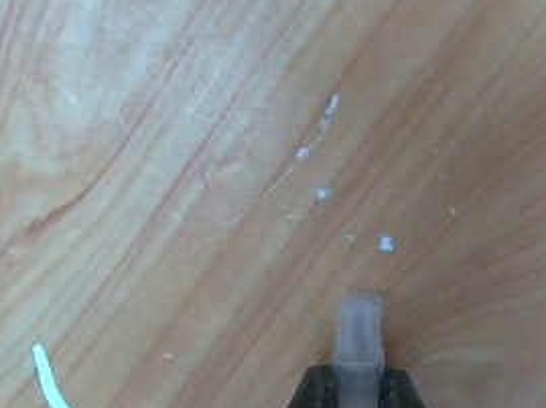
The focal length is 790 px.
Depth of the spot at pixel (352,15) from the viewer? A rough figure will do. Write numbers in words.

One hundred twenty-seven millimetres.

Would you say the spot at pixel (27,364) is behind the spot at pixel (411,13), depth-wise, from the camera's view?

Yes.

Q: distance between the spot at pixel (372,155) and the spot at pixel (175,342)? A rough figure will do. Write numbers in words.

Fifty-two millimetres.

